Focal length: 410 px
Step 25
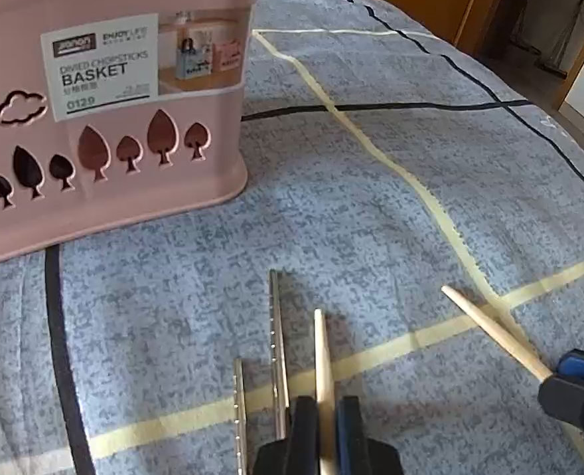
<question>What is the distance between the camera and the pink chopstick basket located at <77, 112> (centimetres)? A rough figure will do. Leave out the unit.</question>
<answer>13</answer>
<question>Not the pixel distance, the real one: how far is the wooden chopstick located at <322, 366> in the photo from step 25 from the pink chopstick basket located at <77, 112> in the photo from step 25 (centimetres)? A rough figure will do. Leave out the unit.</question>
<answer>12</answer>
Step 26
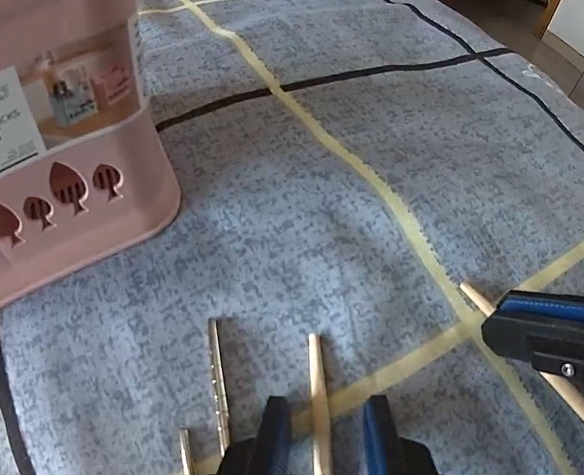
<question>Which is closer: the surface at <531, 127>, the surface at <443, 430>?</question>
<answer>surface at <443, 430></answer>
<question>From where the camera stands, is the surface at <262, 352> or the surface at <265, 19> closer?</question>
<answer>surface at <262, 352></answer>
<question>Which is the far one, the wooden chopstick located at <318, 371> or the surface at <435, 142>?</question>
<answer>surface at <435, 142></answer>
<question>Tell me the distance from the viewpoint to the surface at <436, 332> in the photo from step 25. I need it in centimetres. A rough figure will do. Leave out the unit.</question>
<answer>15</answer>
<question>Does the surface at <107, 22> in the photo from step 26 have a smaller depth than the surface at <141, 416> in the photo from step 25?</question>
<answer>Yep</answer>
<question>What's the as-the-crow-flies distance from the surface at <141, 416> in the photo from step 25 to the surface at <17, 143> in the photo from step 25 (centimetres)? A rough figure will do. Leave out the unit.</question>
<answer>11</answer>
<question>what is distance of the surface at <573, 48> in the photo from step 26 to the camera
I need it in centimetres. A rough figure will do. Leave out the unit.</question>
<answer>199</answer>
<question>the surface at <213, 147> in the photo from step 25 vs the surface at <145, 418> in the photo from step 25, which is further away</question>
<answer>surface at <213, 147> in the photo from step 25</answer>
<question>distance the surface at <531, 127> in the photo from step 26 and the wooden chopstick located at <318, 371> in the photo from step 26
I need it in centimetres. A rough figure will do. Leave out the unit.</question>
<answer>20</answer>
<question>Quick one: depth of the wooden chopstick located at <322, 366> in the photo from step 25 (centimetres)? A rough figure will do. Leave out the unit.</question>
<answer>13</answer>
